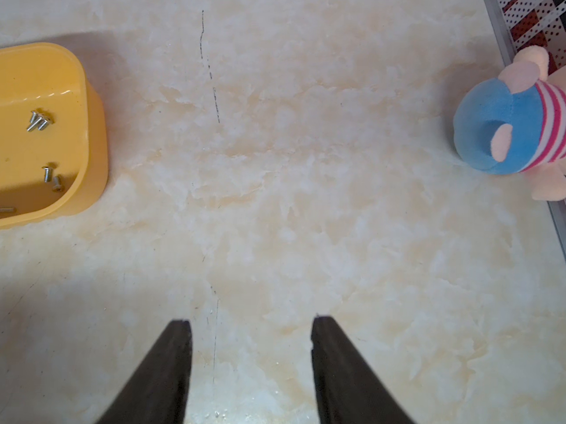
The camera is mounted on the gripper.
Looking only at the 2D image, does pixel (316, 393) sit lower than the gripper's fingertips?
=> yes
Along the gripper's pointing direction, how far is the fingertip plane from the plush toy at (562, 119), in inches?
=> 7.5
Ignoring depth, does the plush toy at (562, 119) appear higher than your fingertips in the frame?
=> yes
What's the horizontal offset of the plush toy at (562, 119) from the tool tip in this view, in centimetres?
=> 27.5 to the right
